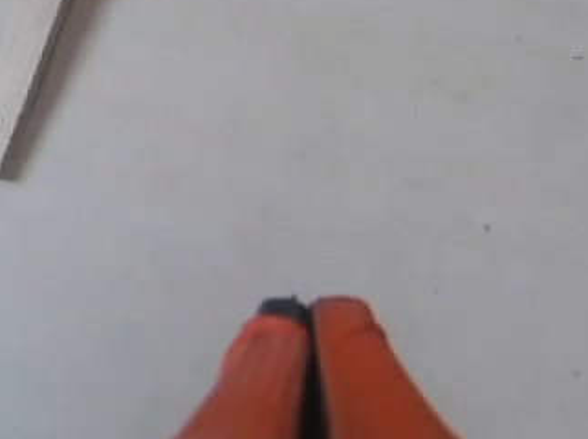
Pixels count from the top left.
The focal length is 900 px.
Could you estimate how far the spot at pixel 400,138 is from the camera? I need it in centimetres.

31.3

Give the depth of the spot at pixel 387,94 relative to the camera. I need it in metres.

0.317

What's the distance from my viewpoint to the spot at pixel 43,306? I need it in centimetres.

31.2

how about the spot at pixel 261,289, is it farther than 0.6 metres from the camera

nope

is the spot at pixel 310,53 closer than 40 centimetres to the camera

yep

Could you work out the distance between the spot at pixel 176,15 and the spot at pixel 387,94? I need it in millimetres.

84

